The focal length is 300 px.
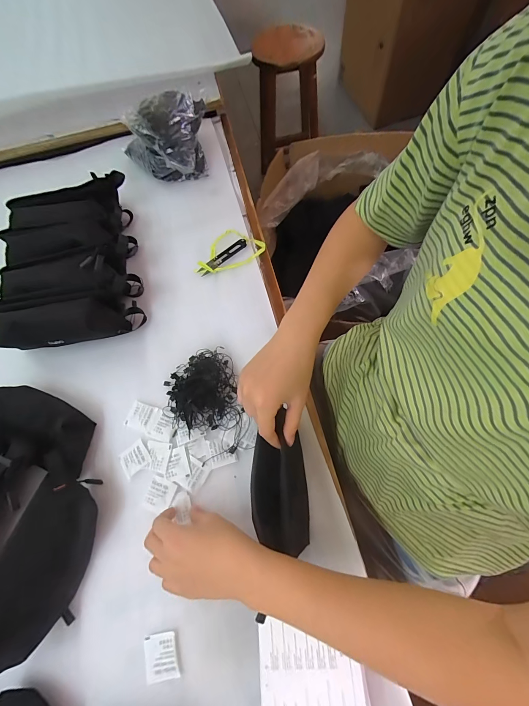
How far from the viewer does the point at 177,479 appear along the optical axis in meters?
0.40

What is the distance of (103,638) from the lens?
344 millimetres

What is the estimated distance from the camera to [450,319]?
252 mm

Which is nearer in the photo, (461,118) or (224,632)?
(461,118)

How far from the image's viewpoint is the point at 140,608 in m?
0.35

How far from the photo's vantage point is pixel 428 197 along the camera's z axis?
0.28 meters

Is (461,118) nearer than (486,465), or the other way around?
(461,118)

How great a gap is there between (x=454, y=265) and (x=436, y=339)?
0.07 m

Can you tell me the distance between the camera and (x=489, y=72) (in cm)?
19.4

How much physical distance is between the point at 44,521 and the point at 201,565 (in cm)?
20.9

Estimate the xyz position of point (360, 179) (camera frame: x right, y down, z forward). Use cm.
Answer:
(33.0, -59.9, 102.1)

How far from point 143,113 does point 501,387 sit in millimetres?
693

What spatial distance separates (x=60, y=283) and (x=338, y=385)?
0.46 m

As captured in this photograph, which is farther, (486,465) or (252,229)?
(252,229)

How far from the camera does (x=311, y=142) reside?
2.885 feet

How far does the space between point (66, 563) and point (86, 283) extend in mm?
375

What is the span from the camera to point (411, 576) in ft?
1.32

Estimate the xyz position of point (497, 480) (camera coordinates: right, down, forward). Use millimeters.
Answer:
(190, 104, 241)

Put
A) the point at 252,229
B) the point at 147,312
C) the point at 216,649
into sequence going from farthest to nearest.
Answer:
the point at 252,229
the point at 147,312
the point at 216,649

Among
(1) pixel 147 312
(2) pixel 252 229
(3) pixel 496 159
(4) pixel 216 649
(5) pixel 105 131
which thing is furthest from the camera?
(5) pixel 105 131

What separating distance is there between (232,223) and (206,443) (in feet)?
1.38

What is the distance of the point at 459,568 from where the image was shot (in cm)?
37.5

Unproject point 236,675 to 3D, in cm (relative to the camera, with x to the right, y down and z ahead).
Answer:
(-3.1, 35.7, 32.8)
